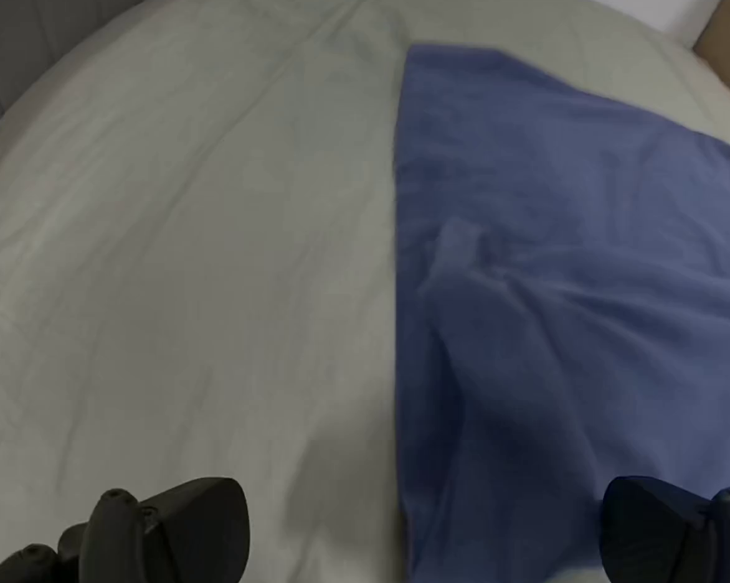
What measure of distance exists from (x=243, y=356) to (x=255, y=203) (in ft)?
0.26

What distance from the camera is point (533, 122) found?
211mm

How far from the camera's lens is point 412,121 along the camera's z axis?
204 mm

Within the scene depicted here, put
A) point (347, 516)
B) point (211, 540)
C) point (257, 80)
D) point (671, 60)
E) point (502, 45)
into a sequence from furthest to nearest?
point (671, 60)
point (502, 45)
point (257, 80)
point (347, 516)
point (211, 540)

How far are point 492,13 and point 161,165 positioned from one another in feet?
1.42

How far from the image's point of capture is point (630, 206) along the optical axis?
0.17 m

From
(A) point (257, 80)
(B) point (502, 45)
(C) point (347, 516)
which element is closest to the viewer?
(C) point (347, 516)

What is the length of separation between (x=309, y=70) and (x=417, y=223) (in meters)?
0.18

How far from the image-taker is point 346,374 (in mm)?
129

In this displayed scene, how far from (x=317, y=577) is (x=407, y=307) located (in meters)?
0.10

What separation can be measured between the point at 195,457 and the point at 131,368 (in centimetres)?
5.0

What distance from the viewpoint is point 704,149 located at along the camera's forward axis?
0.767 ft

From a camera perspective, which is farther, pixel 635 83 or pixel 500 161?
pixel 635 83

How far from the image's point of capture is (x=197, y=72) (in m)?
0.26

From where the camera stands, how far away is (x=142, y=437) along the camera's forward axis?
0.385ft

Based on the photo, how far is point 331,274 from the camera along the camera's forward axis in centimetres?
15.1

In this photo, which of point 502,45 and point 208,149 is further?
point 502,45

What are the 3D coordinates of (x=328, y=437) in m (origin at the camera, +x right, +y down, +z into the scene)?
(-0.014, 0.051, 0.118)

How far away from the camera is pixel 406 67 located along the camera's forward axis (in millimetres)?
245

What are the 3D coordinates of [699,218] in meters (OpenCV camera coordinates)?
(0.225, -0.058, 0.166)

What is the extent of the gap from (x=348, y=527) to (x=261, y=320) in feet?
0.28

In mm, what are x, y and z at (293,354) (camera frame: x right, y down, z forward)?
(-28, 24, 134)
